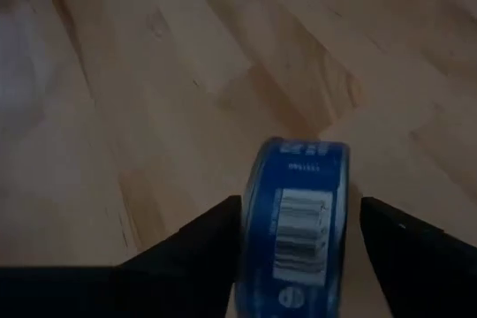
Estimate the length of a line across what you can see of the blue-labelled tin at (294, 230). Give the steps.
Real size ≈ 3.2 cm
Edges: (242, 226), (343, 234)
Size in pixels = √((343 − 242)² + (234 − 226)²) = 101 px
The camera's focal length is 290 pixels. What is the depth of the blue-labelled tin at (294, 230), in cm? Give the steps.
Depth = focal length × real size / size in pixels = 290 × 3.2 / 101 = 9.2 cm
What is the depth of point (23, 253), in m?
0.21
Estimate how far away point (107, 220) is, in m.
0.20
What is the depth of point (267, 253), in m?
0.09
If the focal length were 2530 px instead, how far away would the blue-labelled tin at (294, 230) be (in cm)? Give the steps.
Depth = focal length × real size / size in pixels = 2530 × 3.2 / 101 = 80.2 cm
